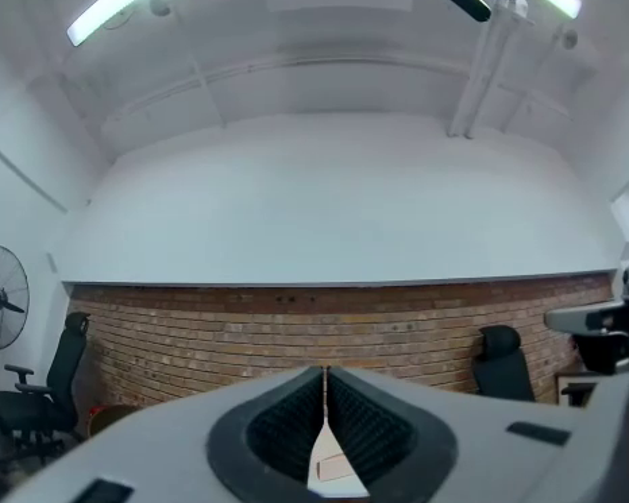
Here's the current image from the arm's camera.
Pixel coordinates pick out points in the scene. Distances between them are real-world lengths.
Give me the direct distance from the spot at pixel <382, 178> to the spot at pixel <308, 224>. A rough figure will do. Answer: around 0.6 m
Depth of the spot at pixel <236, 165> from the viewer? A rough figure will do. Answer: around 1.5 m
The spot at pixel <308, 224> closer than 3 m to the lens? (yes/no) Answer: yes
